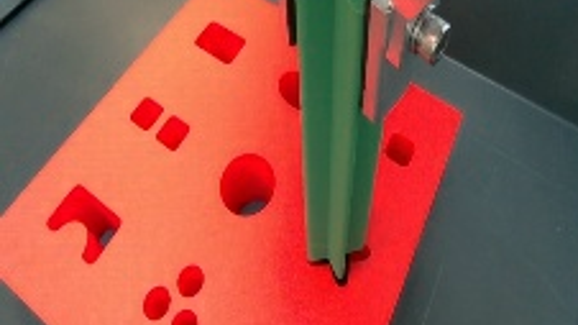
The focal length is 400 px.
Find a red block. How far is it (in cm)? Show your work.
Pixel: (162, 244)
Opposite edges: (67, 141), (387, 324)
Span in the image = sqrt((387 - 67)^2 + (324 - 141)^2) = 369 px
Real span ≈ 22.9 cm
Depth = focal length * real span / span in the image = 400 * 22.9 / 369 = 24.8 cm
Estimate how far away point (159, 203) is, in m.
0.253
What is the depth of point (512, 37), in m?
0.341
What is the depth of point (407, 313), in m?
0.278
